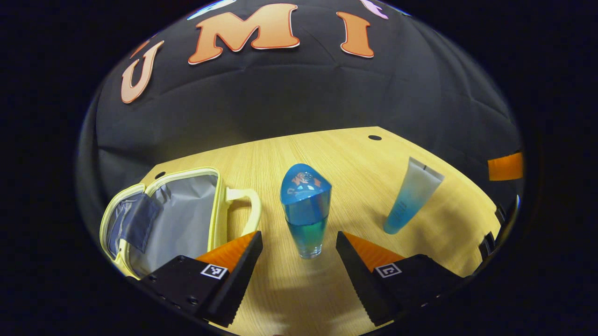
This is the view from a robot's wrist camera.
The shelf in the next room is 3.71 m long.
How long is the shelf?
3.71 m
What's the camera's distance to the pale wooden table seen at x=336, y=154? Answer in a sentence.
Relative to the camera, the pale wooden table seen at x=336, y=154 sits at a depth of 42.5 centimetres.
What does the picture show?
A two-jawed gripper is over a pale wooden table holding a blue bottle, a blue and white tube and an open yellow-trimmed pouch.
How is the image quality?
It is a fairly clear fisheye image with dark, black corners.
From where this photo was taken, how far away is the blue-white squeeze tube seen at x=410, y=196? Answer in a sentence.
Measured from the camera, the blue-white squeeze tube seen at x=410, y=196 is 13.4 centimetres away.
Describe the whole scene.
A fisheye view shows a pale wooden table with an open yellow-trimmed pouch on the left, a blue-topped bottle in the middle and a blue and white tube on the right. Black and orange gripper jaws reach in from the bottom. Behind the table is a dark cloth with large orange letters on it.
